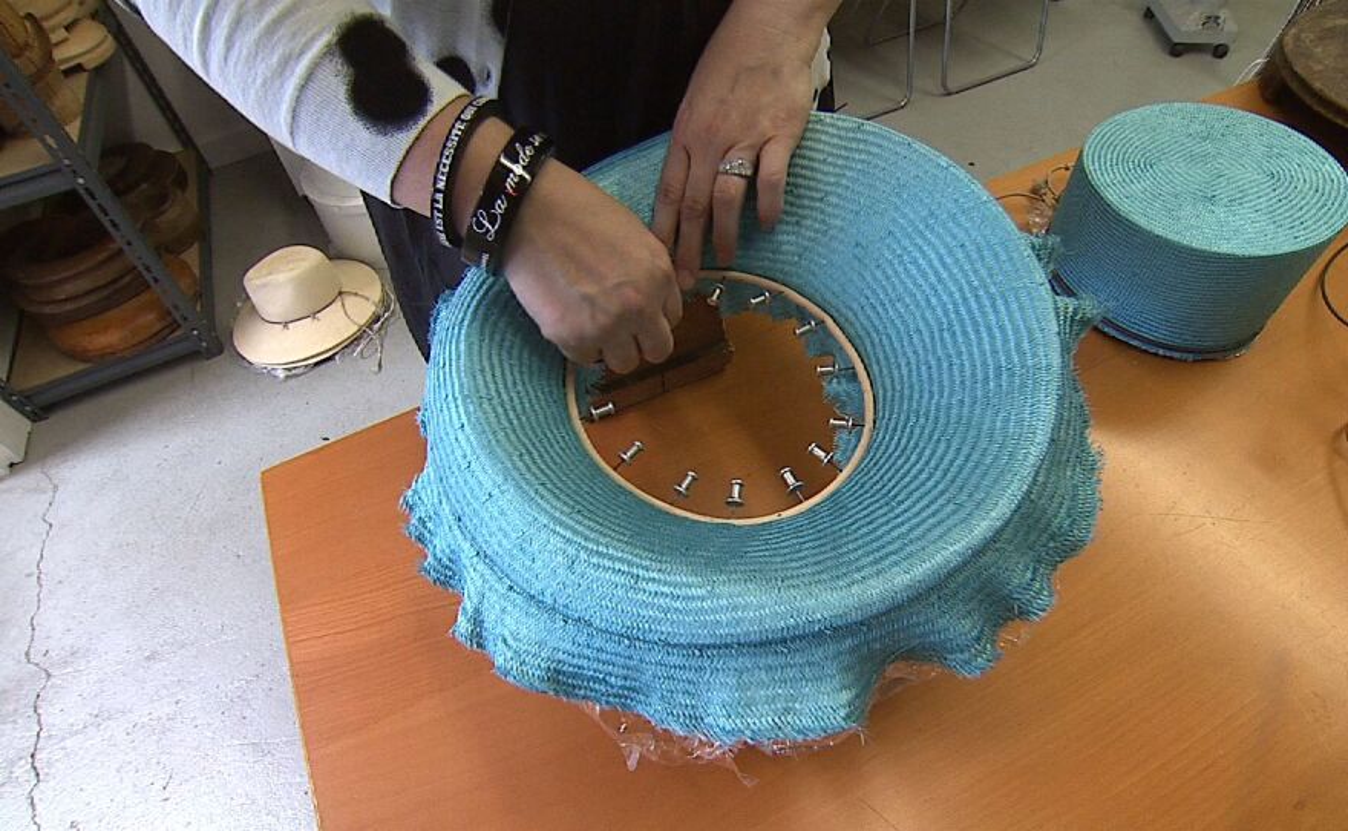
Report the point-to-point distance between the white straw cowboy hat at (304, 307) and the black bracelet at (451, 164).
1) 116.2 centimeters
2) 214.7 centimeters
=> 1
how long is the black bracelet at (451, 164)
1) 8.2 centimeters
2) 4.5 centimeters
3) 2.4 centimeters
=> 1
Of the white straw cowboy hat at (304, 307) and the black bracelet at (451, 164), which lies nearer to the camera?
1) the black bracelet
2) the white straw cowboy hat
=> 1
